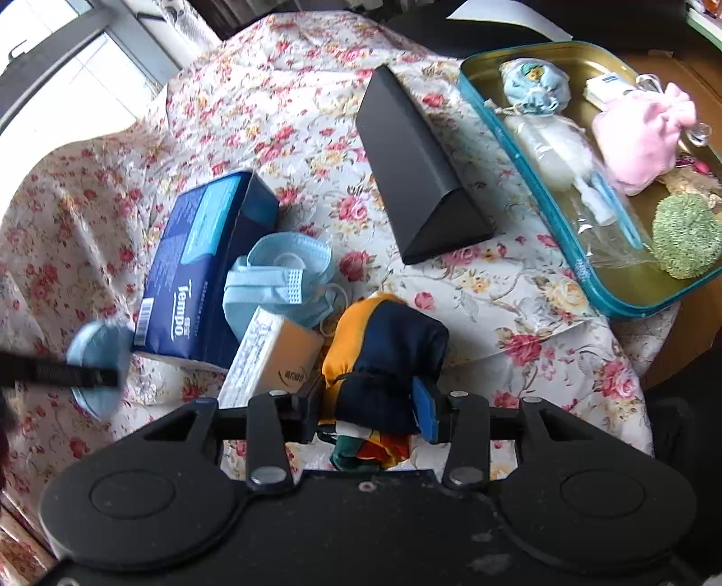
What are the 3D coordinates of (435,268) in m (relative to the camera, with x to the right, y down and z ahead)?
(0.043, -0.019, 0.213)

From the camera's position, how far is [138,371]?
0.277 metres

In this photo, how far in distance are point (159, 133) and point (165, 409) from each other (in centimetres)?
50.1

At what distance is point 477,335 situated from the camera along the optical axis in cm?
18.9

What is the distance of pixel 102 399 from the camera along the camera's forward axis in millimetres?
165

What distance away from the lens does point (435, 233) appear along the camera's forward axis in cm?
19.2

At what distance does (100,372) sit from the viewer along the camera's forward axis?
6.54 inches

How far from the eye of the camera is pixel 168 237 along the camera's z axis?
239 millimetres

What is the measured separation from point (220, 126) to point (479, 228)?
1.282 feet

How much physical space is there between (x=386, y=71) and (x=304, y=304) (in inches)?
7.53

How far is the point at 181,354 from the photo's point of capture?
18.9 centimetres

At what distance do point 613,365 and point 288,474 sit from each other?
0.189 metres

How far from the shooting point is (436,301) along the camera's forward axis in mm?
205

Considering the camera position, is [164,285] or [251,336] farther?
[164,285]

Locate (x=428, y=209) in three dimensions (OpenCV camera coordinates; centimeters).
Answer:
(3.3, -4.9, 17.8)

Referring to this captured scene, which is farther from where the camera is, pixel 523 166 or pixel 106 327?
pixel 523 166

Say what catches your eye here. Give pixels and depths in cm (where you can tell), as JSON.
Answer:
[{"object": "small orange-and-white box", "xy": [275, 356], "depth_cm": 17.6}, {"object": "teal-rimmed tray", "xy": [582, 271], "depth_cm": 18.0}, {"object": "black triangular case", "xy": [415, 167], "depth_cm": 18.7}, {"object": "green pompom", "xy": [686, 235]}, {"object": "pink pouch", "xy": [641, 131]}, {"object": "blue Tempo tissue pack", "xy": [199, 266], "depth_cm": 21.0}]
